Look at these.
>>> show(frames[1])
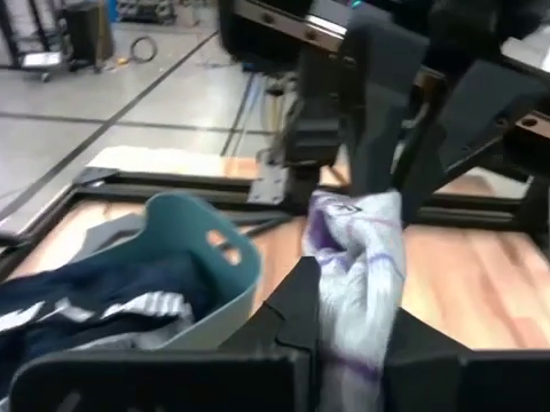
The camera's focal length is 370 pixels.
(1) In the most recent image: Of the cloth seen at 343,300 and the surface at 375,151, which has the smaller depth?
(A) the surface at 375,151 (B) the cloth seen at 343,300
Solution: B
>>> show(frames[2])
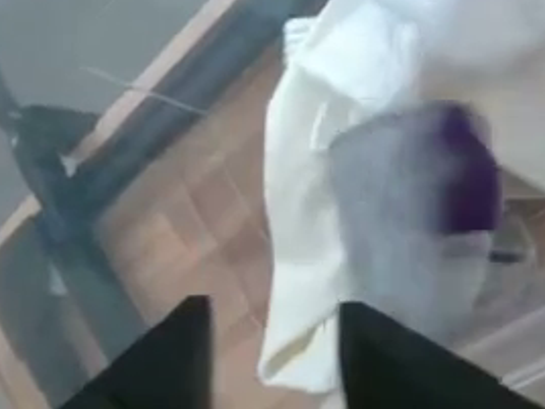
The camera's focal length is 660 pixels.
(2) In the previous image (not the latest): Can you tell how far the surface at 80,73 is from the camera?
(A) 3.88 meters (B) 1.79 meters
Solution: A
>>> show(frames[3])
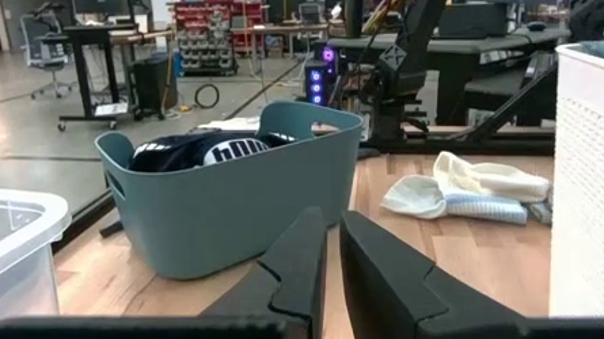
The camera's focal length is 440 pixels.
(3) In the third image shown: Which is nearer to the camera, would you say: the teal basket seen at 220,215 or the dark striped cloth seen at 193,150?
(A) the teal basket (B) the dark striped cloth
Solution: A
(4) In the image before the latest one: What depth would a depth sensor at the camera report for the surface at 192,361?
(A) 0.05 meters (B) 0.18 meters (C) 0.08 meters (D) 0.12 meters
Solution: C
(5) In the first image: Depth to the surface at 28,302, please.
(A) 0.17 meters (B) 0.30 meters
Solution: B
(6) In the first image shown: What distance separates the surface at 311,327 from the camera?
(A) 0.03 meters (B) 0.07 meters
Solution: B
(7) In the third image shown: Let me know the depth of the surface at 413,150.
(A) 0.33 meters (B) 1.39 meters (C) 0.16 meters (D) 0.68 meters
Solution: D
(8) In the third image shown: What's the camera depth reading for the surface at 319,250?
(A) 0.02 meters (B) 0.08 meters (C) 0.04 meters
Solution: B
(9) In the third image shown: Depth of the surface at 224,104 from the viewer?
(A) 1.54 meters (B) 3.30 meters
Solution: B
